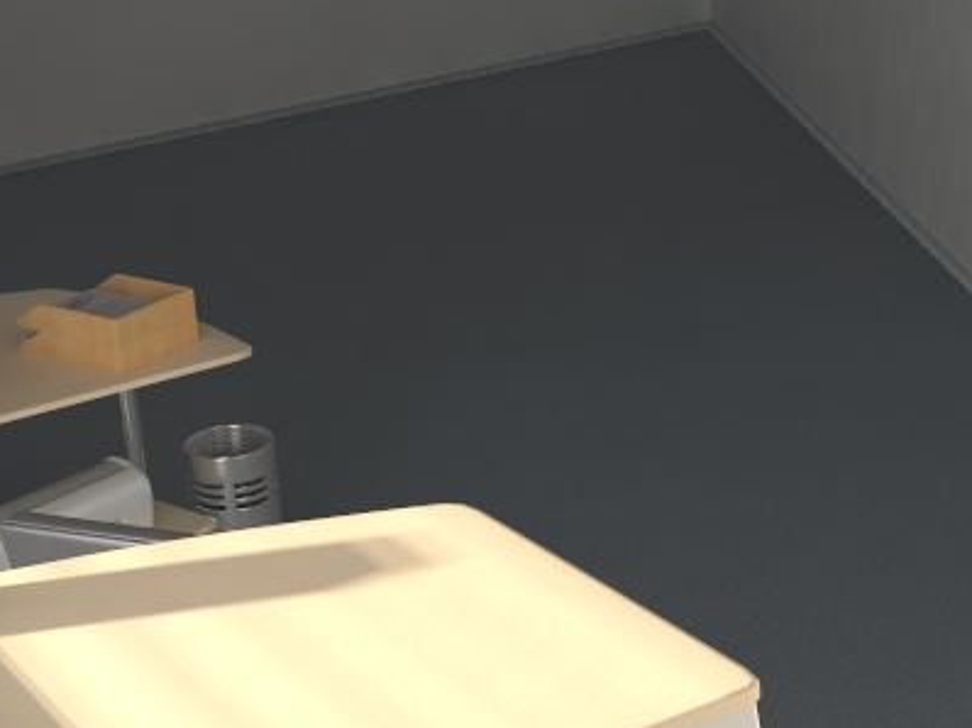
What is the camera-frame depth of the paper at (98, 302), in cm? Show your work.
Opposite edges: (54, 304), (152, 304)
Actual size across the view ≈ 20.6 cm
Size in pixels = 152 - 54 = 98 px
Focal length ≈ 2170 px
Depth = focal length * actual size / size in pixels = 2170 * 20.6 / 98 = 456.1 cm
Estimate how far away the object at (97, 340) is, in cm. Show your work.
Opposite edges: (28, 340), (198, 341)
Actual size across the view ≈ 35.9 cm
Size in pixels = sqrt((198 - 28)^2 + (341 - 340)^2) = 170 px
Depth = focal length * actual size / size in pixels = 2170 * 35.9 / 170 = 458.3 cm
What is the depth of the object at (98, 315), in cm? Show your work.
Opposite edges: (35, 353), (191, 290)
Actual size across the view ≈ 35.2 cm
Size in pixels = sqrt((191 - 35)^2 + (353 - 290)^2) = 168 px
Depth = focal length * actual size / size in pixels = 2170 * 35.2 / 168 = 454.7 cm
